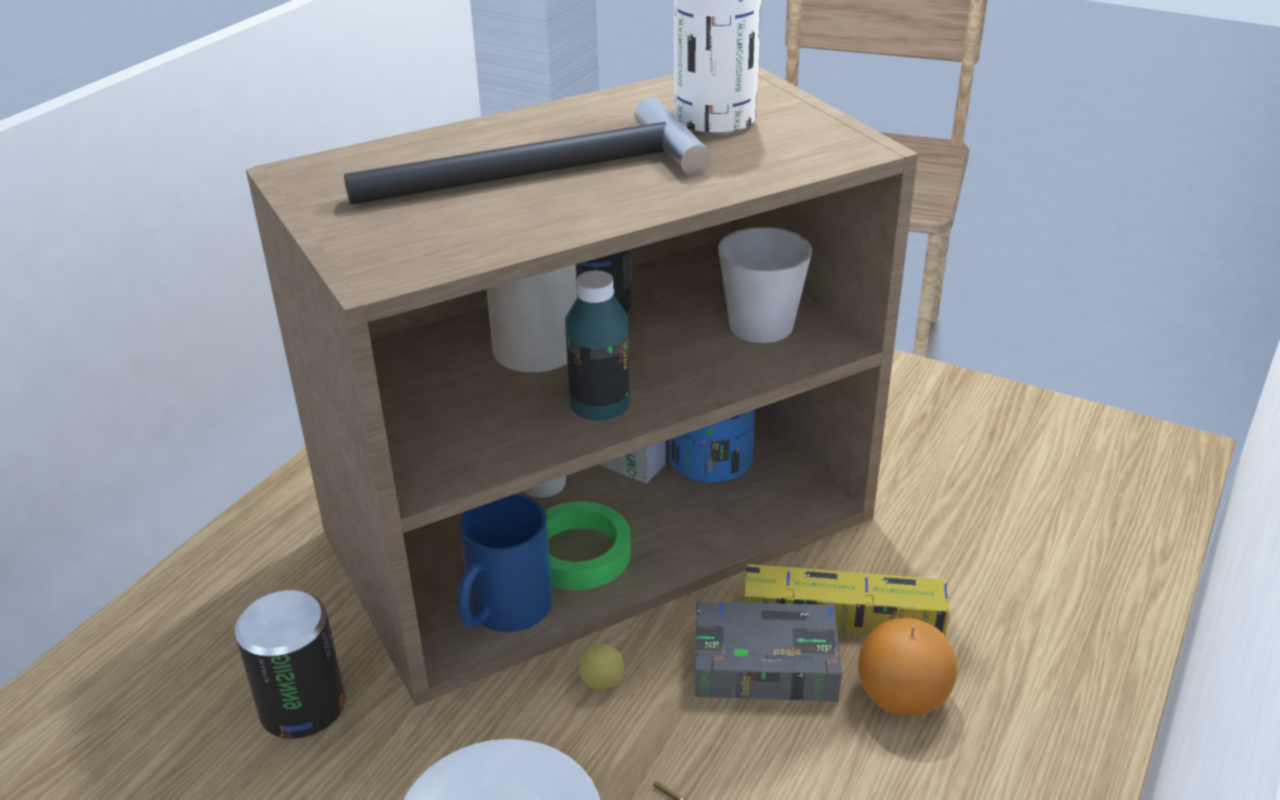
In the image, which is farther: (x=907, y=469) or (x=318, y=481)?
(x=907, y=469)

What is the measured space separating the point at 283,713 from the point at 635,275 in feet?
1.789

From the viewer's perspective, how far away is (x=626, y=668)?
111.2 cm

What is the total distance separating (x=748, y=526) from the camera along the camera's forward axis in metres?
1.246

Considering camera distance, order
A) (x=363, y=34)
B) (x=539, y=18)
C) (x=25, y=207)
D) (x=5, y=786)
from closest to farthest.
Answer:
1. (x=5, y=786)
2. (x=25, y=207)
3. (x=363, y=34)
4. (x=539, y=18)

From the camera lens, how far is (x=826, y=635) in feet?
3.585

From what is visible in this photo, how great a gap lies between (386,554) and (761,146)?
1.523ft

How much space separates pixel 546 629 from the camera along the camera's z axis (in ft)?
3.719

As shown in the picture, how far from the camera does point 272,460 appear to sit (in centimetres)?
149.5

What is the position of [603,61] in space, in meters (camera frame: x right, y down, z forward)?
(-0.133, -1.235, 4.505)

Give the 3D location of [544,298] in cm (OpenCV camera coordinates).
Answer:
(-8.4, -8.9, 108.9)

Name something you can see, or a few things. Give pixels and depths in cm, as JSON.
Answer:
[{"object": "mug", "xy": [505, 573], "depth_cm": 109.0}]

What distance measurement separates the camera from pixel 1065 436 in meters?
1.383

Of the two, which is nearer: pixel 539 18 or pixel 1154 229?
pixel 539 18

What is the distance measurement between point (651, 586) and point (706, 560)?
6.5 cm

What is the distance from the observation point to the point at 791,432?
1.344 metres

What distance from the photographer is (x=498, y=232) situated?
93.7 centimetres

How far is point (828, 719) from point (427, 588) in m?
0.395
